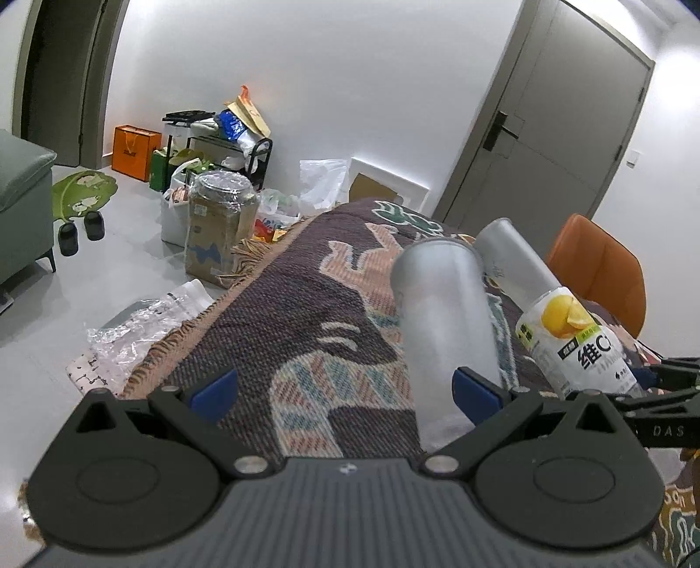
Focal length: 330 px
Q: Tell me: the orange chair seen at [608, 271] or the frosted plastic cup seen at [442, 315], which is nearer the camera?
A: frosted plastic cup
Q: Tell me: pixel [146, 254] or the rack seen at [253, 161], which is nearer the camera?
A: pixel [146, 254]
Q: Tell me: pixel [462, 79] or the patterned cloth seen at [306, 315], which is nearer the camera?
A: patterned cloth seen at [306, 315]
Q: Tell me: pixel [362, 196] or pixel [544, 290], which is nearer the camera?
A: pixel [544, 290]
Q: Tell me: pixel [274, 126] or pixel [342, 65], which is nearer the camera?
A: pixel [342, 65]
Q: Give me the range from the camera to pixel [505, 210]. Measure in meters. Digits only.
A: 1.63
